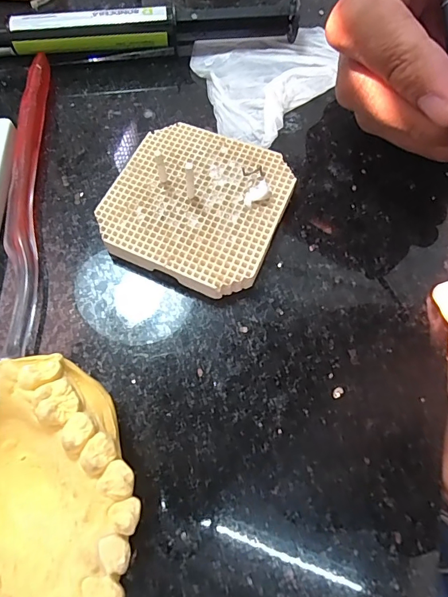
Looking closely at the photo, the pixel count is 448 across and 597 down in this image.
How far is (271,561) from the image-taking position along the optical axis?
126mm

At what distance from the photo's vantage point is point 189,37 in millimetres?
192

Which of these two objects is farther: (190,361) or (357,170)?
(357,170)

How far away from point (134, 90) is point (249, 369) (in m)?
0.15

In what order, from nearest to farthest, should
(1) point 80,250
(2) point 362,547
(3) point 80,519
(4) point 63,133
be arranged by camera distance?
(3) point 80,519
(2) point 362,547
(1) point 80,250
(4) point 63,133

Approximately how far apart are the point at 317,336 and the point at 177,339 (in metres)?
0.05

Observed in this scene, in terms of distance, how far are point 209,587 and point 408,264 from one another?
4.82 inches

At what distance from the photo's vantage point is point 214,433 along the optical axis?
13.7cm

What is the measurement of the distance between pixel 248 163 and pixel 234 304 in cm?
5.8

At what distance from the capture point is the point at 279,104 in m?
0.19

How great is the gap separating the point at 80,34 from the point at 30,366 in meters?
0.16

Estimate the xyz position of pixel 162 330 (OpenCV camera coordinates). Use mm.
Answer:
(-22, 11, 148)

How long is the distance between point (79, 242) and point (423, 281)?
130 millimetres

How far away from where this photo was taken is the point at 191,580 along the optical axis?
12.3 cm

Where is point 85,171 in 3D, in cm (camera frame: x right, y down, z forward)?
(-6.2, -5.7, 17.2)

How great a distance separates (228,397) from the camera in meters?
0.14

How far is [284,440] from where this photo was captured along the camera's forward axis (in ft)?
0.45

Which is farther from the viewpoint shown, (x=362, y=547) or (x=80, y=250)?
(x=80, y=250)

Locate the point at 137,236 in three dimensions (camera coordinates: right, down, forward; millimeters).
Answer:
(-32, -24, 150)

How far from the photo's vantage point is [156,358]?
0.472ft

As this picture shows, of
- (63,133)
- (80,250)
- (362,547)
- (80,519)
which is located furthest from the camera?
(63,133)

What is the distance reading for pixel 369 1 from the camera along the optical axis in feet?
0.39

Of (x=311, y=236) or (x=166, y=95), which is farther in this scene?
(x=166, y=95)
